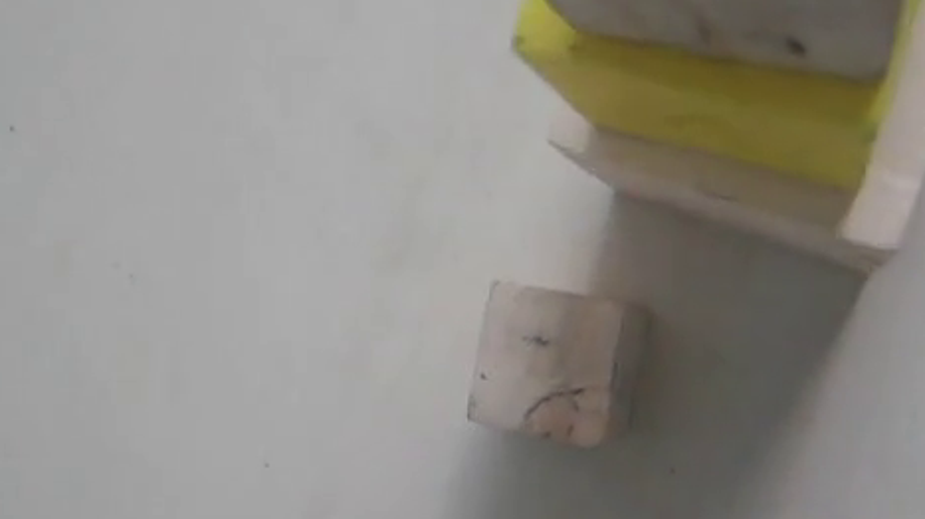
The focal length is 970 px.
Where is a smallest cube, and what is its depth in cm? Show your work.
Pixel: (559, 353)
Edge pixels: (543, 435), (571, 294)
Apparent size = √((571 - 543)² + (435 - 294)²) = 144 px
Real size ≈ 3.9 cm
Depth = focal length · real size / apparent size = 970 · 3.9 / 144 = 26.3 cm
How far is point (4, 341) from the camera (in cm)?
34.2
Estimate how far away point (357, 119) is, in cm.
31.3
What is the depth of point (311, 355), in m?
0.317
